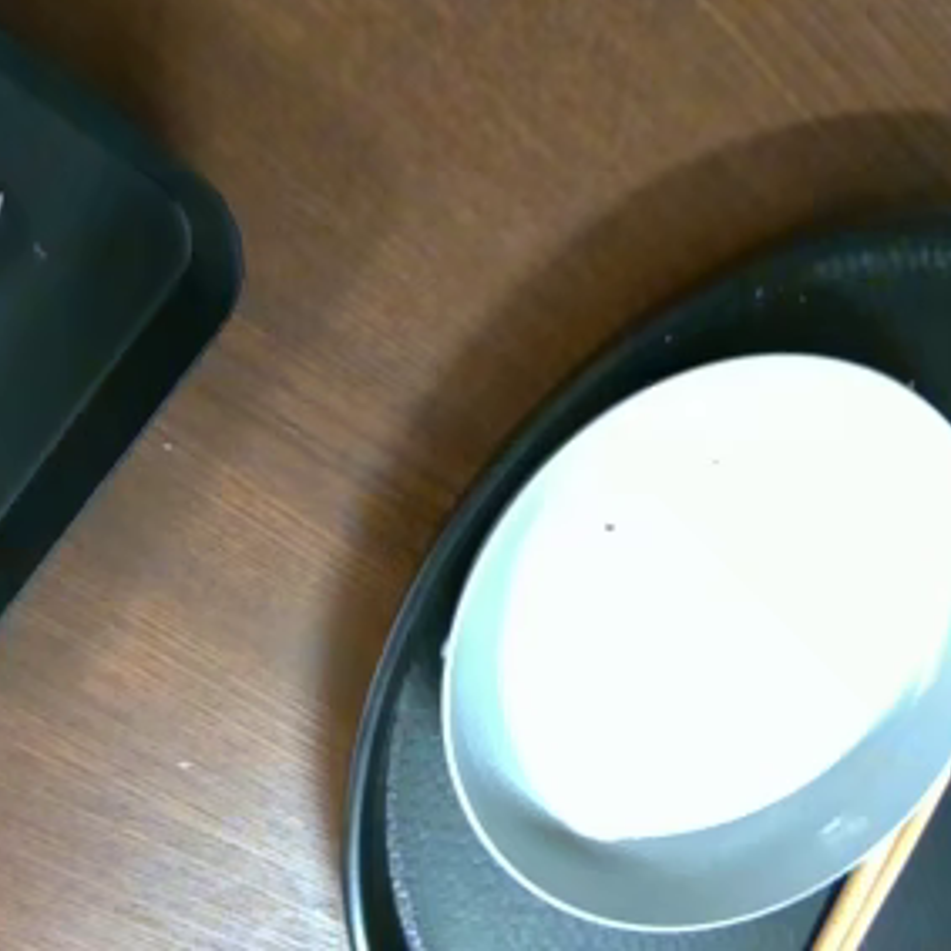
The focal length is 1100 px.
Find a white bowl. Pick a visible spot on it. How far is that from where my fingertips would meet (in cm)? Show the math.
Where the fingertips would meet: at (429, 735), depth ≈ 9.5 cm
White bowl: at (730, 616), depth ≈ 34.3 cm
Ahead = object depth - fingertip depth = 34.3 - 9.5 = 24.8 cm
Right of the fingertips ≈ 9.2 cm
Down from the fingertips ≈ 5.0 cm
Distance = √(ahead² + right² + down²) = √(24.8² + 9.2² + 5.0²) = 26.9 cm
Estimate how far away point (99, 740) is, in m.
0.305
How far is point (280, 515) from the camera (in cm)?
30.4
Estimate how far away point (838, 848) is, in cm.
35.6
